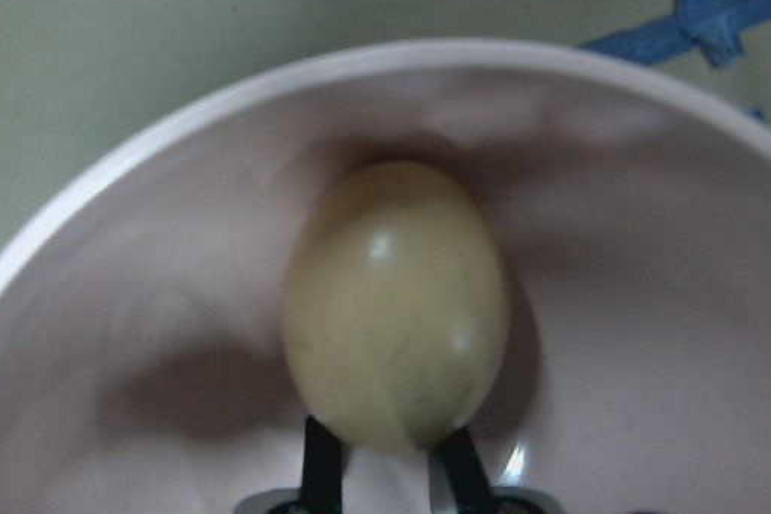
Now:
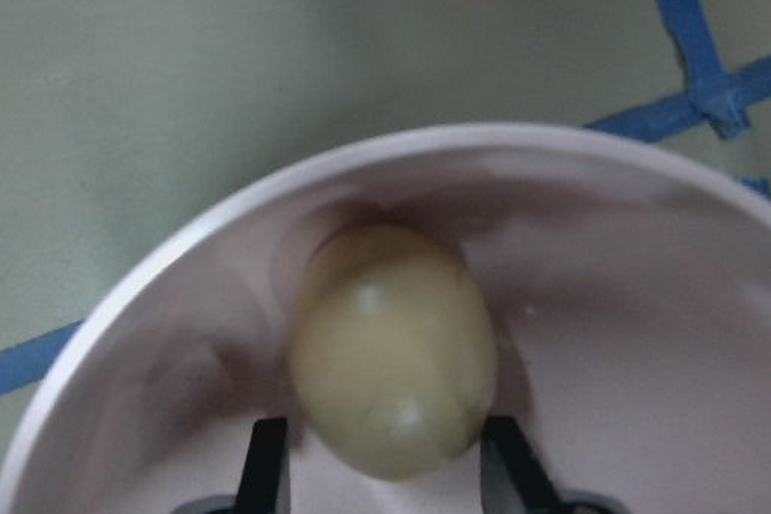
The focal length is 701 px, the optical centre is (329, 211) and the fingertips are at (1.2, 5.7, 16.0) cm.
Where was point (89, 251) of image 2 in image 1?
[28, 188]
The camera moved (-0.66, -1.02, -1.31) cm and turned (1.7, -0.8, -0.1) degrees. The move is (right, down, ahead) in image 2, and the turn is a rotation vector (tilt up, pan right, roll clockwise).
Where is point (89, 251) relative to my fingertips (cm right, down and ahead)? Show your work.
In image 1: (28, 188)
Lens distortion: small
Without the rotation = (28, 188) rotated by (-1.7, 0.8, 0.1) degrees = (40, 208)
Disparity in x = 40 - 89 = -49 px
Pixels from centre = 40 - 329 = -289 px
Depth = (focal length * move right - pixels from centre * move ahead) / disparity = (701 * (-0.66) - (-289) * (-1.31)) / (-49) = (-462.66 - 378.59) / (-49) = -841.25 / (-49) = 17.2 cm
Right of the camera = (x - centre x) * depth / focal length = (89 - 329) * 17.2 / 701 = -5.9 cm
Down from the camera = (y - centre y) * depth / focal length = (251 - 211) * 17.2 / 701 = 1.0 cm
From the fingertips = (right, down, depth) - fingertips = (-5.9, 1.0, 17.2) - (1.2, 5.7, 16.0) = (-7.1, -4.7, 1.2) cm
Is that point where the fingertips would close? no
